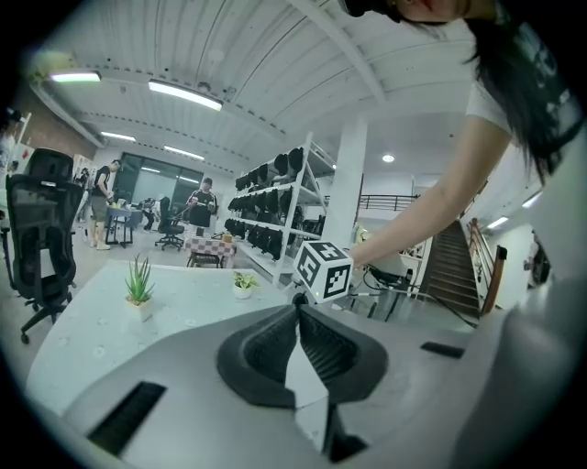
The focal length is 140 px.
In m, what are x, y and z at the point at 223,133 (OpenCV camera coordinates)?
(-1.694, -2.429, 2.602)

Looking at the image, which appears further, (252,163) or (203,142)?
(252,163)

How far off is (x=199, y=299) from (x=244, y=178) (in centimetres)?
234.8

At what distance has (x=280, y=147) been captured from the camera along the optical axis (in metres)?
2.99

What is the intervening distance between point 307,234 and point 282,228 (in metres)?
0.30

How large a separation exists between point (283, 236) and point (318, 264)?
103.1cm

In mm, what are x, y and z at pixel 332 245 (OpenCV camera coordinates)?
(67, 18, 241)

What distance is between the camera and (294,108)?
68.92 inches

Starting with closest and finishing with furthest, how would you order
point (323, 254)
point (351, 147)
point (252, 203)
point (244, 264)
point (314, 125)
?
point (323, 254) < point (351, 147) < point (252, 203) < point (314, 125) < point (244, 264)

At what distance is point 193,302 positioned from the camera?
0.989 ft

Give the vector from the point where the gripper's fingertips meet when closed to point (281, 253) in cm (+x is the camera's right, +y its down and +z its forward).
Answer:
(-13.2, 10.2, 110.2)

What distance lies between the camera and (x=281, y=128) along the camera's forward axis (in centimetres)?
231.5

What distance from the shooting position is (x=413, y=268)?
2095 mm

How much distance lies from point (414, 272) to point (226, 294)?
3.00 meters

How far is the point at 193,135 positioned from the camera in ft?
8.68

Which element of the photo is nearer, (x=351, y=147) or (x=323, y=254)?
(x=323, y=254)

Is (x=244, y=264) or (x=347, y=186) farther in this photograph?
(x=244, y=264)

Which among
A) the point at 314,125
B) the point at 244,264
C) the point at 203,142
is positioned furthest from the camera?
the point at 203,142

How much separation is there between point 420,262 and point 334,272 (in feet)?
9.57

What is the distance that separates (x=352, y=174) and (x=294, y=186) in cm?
69.0

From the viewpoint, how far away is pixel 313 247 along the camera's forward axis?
21.9 centimetres

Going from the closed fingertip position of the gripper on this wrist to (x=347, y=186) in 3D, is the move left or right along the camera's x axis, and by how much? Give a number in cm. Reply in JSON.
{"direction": "right", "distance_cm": 55.1}

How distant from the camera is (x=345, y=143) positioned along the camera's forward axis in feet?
4.67

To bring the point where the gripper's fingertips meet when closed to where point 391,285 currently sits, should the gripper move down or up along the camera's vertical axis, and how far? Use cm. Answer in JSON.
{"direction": "down", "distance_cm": 47.5}

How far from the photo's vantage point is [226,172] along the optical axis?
15.060 ft

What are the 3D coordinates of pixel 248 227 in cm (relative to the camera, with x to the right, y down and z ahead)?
(-69.4, -12.1, 197.4)

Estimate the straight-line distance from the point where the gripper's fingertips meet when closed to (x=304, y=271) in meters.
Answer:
0.12
